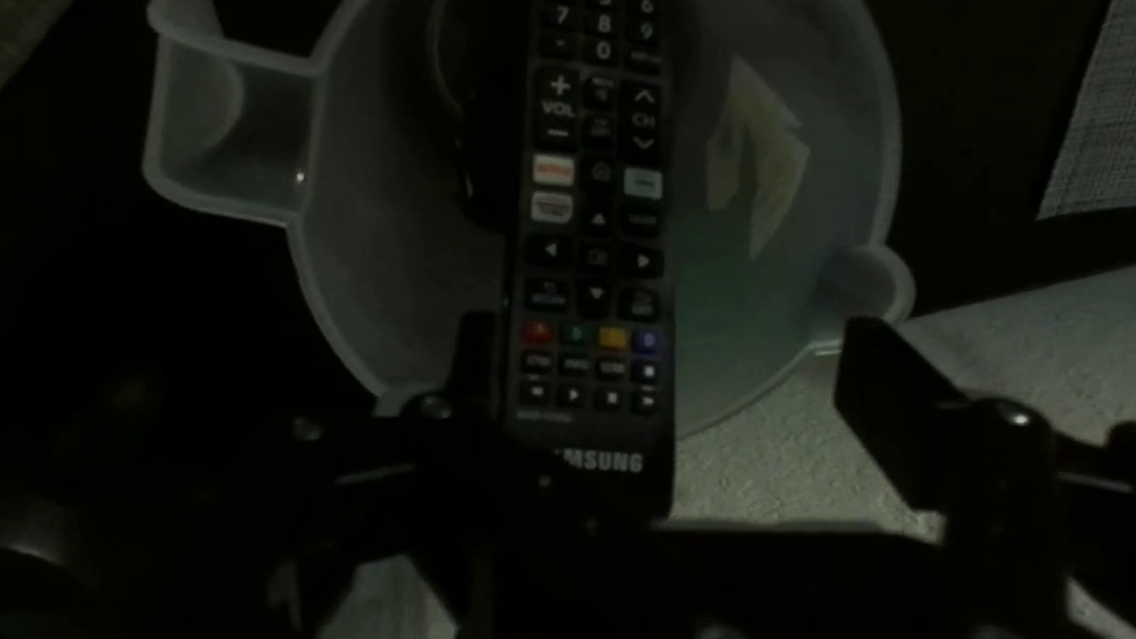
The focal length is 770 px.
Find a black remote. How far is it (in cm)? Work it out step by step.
Position in the image: (585, 343)
Endpoints: (516, 216), (664, 215)
Size in the image = √((664 - 516)² + (216 - 215)²) = 148 px
Physical size ≈ 3.8 cm
Distance = focal length × physical size / size in the image = 770 × 3.8 / 148 = 19.8 cm
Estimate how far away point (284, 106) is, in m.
0.153
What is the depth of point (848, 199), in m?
0.177
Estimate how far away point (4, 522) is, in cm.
22.0
